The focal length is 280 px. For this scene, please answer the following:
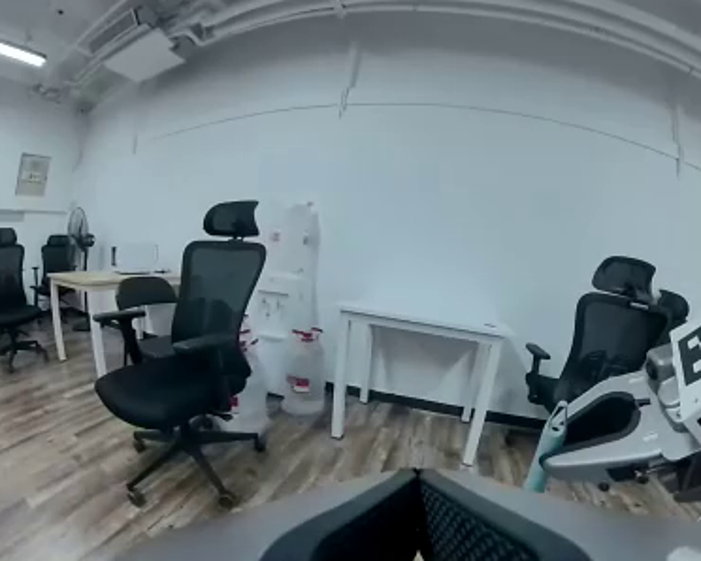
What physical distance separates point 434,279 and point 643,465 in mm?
1726

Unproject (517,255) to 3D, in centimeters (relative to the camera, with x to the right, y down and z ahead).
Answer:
(103.2, -19.5, 160.9)

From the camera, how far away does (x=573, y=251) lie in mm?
1480

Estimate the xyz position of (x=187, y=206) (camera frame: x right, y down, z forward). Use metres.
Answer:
(-1.460, -0.693, 2.505)

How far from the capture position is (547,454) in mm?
170

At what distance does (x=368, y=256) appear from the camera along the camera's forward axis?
193.7 cm

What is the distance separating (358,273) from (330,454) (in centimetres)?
115.7

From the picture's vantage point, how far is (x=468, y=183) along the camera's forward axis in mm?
1717

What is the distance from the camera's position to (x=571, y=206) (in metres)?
1.488

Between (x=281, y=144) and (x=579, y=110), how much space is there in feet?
6.977

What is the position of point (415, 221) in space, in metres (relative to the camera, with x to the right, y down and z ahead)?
(0.410, -0.394, 1.830)

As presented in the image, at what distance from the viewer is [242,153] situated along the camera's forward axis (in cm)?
229.6

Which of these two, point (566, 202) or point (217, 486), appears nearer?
point (217, 486)

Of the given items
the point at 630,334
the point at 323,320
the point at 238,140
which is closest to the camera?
the point at 630,334

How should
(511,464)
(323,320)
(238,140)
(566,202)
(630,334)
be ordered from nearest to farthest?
(630,334)
(511,464)
(566,202)
(323,320)
(238,140)

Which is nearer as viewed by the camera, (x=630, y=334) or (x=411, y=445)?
(x=630, y=334)

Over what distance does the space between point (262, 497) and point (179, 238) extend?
2.337 meters

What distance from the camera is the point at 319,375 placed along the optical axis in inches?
68.80

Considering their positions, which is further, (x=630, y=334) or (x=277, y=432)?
(x=277, y=432)

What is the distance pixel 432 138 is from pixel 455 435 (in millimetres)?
1940

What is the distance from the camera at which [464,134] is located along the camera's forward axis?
172.7 centimetres

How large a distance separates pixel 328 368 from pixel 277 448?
80.1 centimetres

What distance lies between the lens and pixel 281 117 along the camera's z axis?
2.179m
